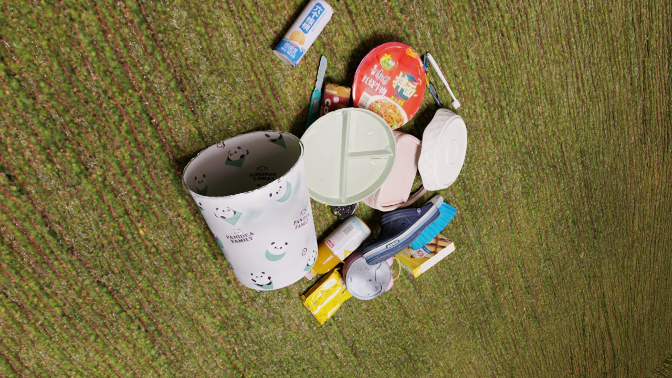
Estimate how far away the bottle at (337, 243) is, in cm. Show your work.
Opposite edges: (305, 276), (364, 222)
Real size parallel to the image plane: about 19.2 cm
Size in the image = sqrt((364 - 305)^2 + (276 - 222)^2) = 80 px
Focal length: about 480 px
Depth = focal length * real size / size in the image = 480 * 19.2 / 80 = 115.2 cm
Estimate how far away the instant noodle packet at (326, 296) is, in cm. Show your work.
Opposite edges: (302, 301), (340, 268)
Real size parallel to the image plane: about 13.0 cm
Size in the image = sqrt((340 - 302)^2 + (301 - 268)^2) = 50 px
Depth = focal length * real size / size in the image = 480 * 13.0 / 50 = 124.8 cm
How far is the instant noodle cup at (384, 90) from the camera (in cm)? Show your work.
Opposite edges: (392, 41), (392, 129)
Real size parallel to the image plane: about 19.5 cm
Size in the image = 129 - 41 = 88 px
Depth = focal length * real size / size in the image = 480 * 19.5 / 88 = 106.4 cm
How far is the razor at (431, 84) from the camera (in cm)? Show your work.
Opposite edges: (423, 54), (439, 107)
Real size parallel to the image plane: about 13.4 cm
Size in the image = sqrt((439 - 423)^2 + (107 - 54)^2) = 55 px
Depth = focal length * real size / size in the image = 480 * 13.4 / 55 = 116.9 cm
